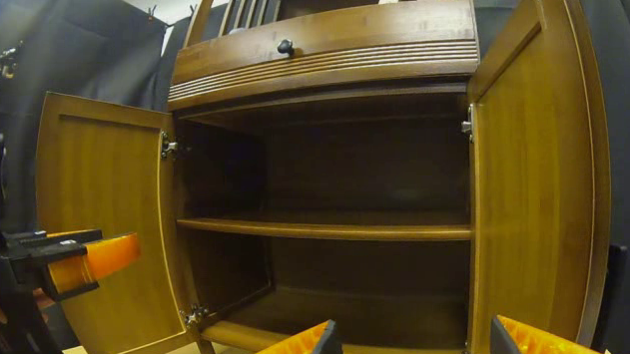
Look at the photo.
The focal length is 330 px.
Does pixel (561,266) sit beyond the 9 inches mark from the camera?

no

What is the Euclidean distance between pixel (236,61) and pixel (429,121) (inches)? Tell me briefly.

Somewhere around 19.0 inches.

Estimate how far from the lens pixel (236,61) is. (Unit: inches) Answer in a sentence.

It's 21.1 inches away.

